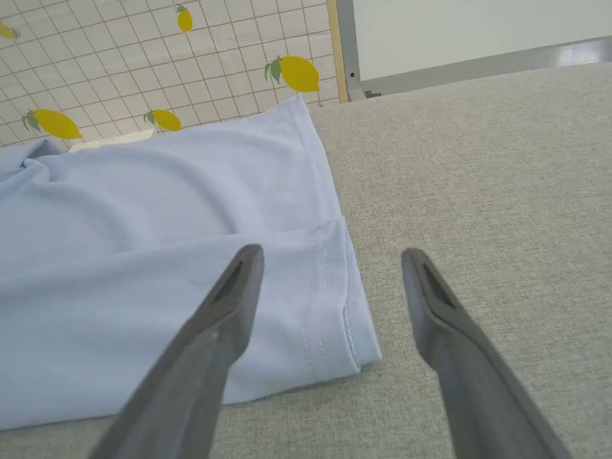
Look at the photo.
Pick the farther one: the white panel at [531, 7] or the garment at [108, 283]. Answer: The white panel
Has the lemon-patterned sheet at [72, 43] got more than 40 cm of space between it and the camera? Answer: Yes
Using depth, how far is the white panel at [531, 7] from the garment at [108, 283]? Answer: Around 114.8 cm
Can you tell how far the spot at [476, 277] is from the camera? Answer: Around 18.5 cm
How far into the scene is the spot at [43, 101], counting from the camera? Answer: Around 83.5 cm
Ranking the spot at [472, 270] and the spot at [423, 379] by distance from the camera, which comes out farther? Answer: The spot at [472, 270]
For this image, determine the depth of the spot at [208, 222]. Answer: Around 25.6 cm
